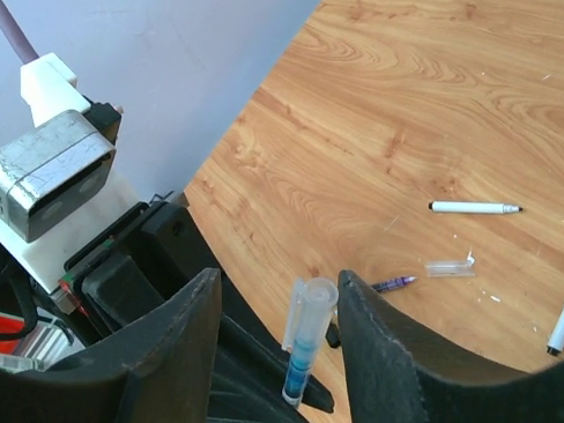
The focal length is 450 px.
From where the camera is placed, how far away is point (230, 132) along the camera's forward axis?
2.478 ft

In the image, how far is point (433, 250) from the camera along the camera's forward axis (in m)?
0.428

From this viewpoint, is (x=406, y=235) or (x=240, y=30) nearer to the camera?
(x=406, y=235)

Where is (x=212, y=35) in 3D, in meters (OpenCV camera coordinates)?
(-0.114, -0.289, 0.739)

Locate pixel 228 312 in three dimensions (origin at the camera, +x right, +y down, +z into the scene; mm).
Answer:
(-26, 48, 213)

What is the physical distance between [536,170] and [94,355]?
0.414m

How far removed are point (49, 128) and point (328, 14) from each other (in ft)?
2.076

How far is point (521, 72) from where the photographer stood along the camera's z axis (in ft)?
1.461

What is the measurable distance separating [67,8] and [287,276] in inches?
18.97

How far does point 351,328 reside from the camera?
120mm

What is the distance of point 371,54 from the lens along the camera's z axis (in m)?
0.603

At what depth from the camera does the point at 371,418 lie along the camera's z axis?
0.096 m

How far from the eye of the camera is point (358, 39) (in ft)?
2.074

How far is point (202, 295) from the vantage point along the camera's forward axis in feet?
0.388

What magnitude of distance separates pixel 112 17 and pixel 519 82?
552mm

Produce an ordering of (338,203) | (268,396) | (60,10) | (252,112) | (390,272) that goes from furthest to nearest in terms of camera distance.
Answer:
1. (252,112)
2. (60,10)
3. (338,203)
4. (390,272)
5. (268,396)

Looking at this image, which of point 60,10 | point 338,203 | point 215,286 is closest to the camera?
point 215,286

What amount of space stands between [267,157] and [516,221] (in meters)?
0.361

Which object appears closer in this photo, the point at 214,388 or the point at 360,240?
the point at 214,388

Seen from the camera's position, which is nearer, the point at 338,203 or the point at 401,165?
the point at 401,165

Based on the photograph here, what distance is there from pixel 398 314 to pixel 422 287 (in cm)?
33.8

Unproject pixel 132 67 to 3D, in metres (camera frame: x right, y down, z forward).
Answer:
(-0.234, -0.225, 0.705)

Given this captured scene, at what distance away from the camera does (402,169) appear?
1.612 ft
